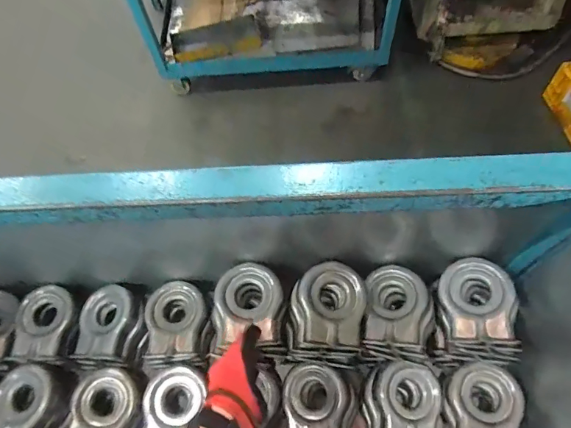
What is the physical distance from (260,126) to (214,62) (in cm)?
38.9

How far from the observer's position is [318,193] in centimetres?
39.9

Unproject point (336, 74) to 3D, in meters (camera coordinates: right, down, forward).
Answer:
(0.223, -0.608, 1.841)

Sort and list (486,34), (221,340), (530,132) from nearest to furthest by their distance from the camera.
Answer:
(221,340) → (486,34) → (530,132)

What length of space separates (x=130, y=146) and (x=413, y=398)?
1851mm

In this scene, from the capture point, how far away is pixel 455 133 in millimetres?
1961

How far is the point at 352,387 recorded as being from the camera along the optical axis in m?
0.640

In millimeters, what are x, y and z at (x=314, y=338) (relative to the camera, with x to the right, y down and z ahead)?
(40, 171, 578)

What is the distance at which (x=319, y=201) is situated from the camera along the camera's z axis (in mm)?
406

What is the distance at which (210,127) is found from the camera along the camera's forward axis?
2031 millimetres

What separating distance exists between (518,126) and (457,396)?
1613mm

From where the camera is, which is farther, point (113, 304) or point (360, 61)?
point (360, 61)

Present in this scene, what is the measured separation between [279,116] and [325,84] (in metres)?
0.269

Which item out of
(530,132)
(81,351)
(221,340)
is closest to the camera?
(221,340)

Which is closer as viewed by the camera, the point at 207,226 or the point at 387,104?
the point at 207,226

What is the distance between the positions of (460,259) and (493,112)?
4.929ft

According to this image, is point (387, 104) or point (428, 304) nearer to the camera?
point (428, 304)

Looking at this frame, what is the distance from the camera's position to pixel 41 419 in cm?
63.7

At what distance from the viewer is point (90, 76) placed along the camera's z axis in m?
1.041

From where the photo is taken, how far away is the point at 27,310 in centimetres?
70.4

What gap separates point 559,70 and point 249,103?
127.4cm

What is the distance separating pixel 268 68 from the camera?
181.8 centimetres

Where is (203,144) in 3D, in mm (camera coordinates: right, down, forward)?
(-406, -344, 2092)
